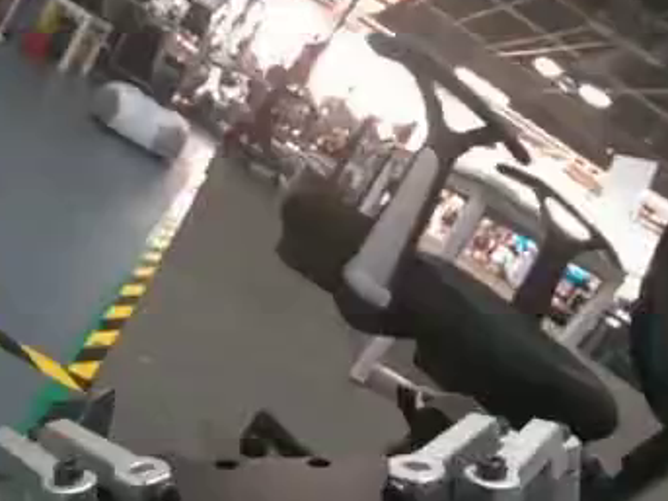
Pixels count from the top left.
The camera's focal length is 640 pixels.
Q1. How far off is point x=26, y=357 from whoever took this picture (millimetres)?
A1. 1096 millimeters

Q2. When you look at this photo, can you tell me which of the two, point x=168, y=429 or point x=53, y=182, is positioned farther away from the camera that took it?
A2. point x=53, y=182

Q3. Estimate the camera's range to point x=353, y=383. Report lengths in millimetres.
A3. 2142 millimeters

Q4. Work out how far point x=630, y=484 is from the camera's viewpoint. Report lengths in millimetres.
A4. 799 millimeters

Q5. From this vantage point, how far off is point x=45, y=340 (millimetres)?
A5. 1192 millimeters

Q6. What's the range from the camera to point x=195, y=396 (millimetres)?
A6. 1381 millimeters

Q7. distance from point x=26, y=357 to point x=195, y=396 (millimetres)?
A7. 404 millimeters

